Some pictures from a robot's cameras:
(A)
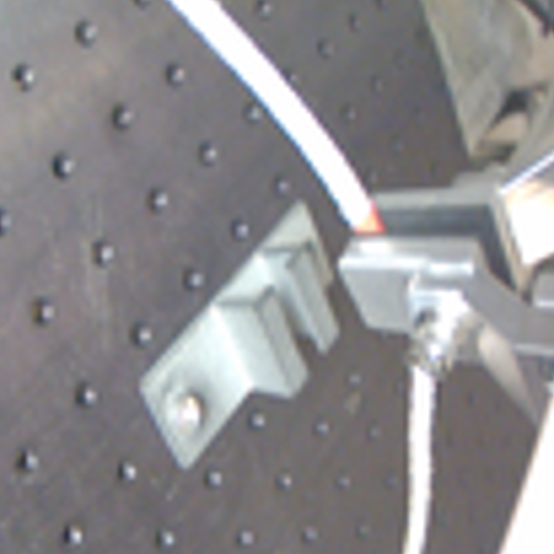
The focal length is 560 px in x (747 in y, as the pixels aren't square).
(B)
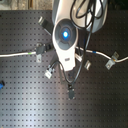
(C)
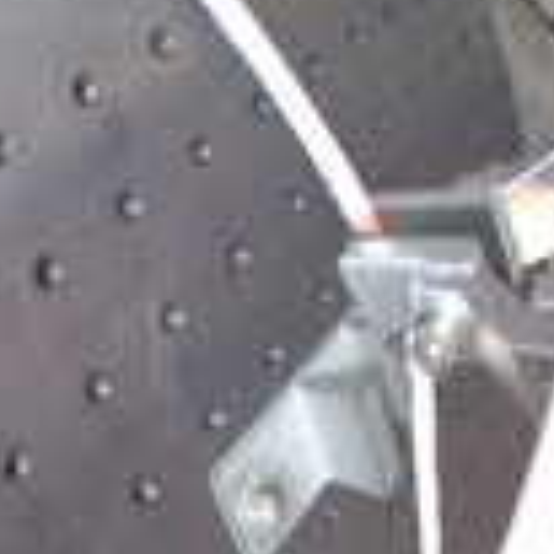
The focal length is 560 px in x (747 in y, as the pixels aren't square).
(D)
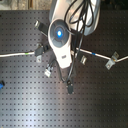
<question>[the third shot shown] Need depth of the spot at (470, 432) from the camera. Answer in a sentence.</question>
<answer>I'd say 0.239 metres.</answer>
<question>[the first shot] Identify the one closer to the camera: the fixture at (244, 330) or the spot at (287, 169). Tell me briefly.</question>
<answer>The fixture at (244, 330), by the look of it.</answer>
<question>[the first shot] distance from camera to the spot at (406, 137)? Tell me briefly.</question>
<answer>Looks like 0.279 metres.</answer>
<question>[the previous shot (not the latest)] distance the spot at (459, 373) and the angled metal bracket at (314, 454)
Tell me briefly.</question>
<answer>About 0.088 metres, straight-line.</answer>
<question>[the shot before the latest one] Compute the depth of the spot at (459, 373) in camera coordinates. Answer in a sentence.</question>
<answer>I'd say 0.232 metres.</answer>
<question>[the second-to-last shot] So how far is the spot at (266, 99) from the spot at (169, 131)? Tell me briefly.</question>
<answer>0.036 metres</answer>
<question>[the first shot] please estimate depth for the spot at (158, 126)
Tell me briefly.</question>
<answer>About 0.190 metres.</answer>
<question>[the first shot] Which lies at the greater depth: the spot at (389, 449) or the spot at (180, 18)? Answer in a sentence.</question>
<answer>The spot at (389, 449) lies farther out.</answer>
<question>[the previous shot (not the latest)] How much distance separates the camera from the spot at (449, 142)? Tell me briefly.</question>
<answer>About 0.230 metres.</answer>
